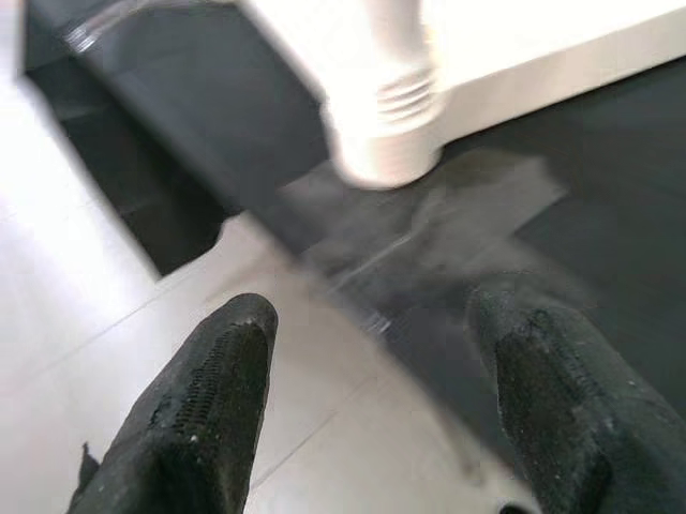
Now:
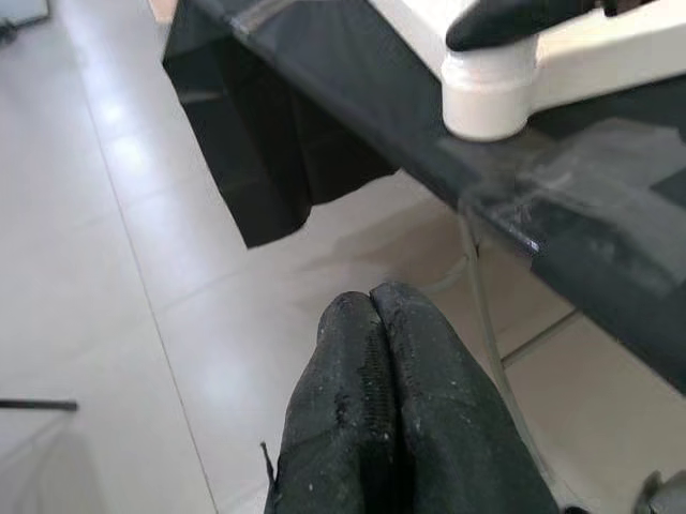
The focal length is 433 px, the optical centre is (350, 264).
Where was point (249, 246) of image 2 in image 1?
[163, 272]
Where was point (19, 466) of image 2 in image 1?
out of view
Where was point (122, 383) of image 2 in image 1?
[29, 440]
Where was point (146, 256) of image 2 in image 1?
[49, 291]
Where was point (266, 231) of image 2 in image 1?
[176, 254]
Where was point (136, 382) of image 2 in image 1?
[46, 436]
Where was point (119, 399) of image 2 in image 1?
[25, 460]
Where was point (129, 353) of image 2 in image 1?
[35, 405]
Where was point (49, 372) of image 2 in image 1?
out of view
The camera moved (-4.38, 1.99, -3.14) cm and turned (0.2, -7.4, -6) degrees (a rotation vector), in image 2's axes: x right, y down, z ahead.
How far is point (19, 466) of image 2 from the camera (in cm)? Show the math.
In image 1: out of view, so can't triangulate
Estimated depth ~ 81.8 cm
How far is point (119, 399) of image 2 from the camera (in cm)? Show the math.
In image 1: (25, 460)
Lens distortion: small
Without the rotation = (25, 460) rotated by (-0.2, 7.4, 6) degrees = (88, 416)
Disparity in x = 88 - 119 = -31 px
Pixels from centre = 88 - 350 = -262 px
Depth = (focal length * move right - pixels from centre * move ahead) / disparity = (433 * (-4.38) - (-262) * (-3.14)) / (-31) = (-1896.54 - 822.68) / (-31) = -2719.22 / (-31) = 87.7 cm
